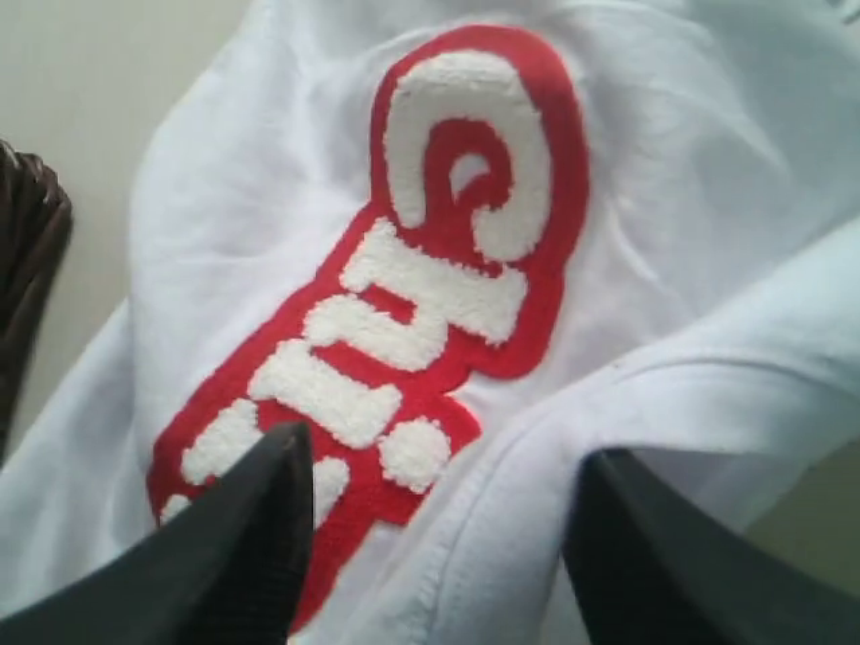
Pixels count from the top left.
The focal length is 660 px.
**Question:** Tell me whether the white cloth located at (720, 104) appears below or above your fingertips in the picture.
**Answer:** Above

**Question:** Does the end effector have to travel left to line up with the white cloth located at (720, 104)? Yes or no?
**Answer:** No

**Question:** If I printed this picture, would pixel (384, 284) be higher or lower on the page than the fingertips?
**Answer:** Higher

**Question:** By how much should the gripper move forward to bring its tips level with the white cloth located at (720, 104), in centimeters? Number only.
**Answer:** 8.1

